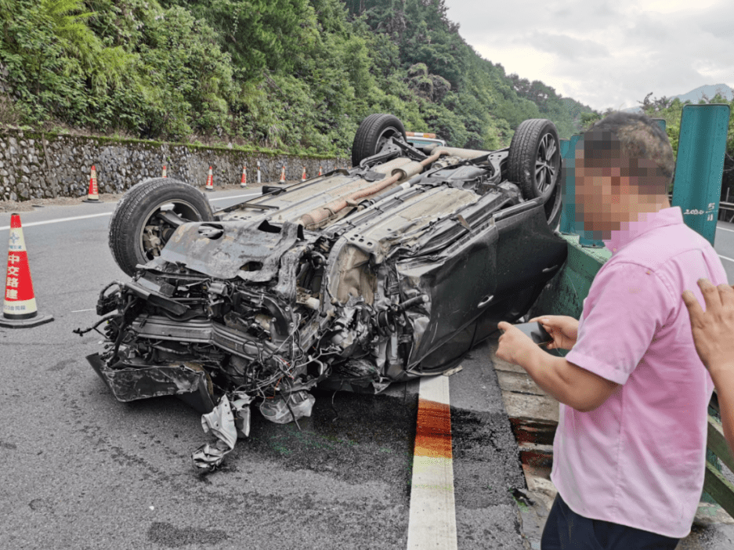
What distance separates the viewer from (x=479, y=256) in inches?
165

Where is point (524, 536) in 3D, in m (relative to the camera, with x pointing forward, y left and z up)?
(2.55, -0.70, -1.16)

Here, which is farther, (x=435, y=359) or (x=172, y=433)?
(x=435, y=359)

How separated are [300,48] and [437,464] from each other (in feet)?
103

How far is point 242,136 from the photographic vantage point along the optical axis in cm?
2387

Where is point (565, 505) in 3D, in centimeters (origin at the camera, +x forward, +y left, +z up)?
(158, -54, -63)

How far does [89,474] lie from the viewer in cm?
279

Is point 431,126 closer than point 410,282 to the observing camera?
No

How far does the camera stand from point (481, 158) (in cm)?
578

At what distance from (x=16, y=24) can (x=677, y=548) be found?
648 inches

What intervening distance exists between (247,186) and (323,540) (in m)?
19.5

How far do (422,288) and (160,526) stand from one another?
80.4 inches

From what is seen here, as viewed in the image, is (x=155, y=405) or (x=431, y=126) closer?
(x=155, y=405)

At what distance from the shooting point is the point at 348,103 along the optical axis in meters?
38.0

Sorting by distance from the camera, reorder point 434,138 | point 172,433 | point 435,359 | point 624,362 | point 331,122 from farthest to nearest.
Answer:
1. point 331,122
2. point 434,138
3. point 435,359
4. point 172,433
5. point 624,362

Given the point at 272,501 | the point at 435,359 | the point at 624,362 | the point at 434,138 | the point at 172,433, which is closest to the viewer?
the point at 624,362

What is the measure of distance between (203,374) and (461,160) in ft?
11.8

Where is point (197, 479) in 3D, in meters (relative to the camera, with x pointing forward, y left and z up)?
(2.83, 0.85, -1.02)

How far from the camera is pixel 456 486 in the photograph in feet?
9.60

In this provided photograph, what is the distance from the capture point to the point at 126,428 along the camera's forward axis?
3.29 metres

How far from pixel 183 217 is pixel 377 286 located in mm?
2077

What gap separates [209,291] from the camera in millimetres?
3437

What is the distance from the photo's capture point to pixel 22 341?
447cm
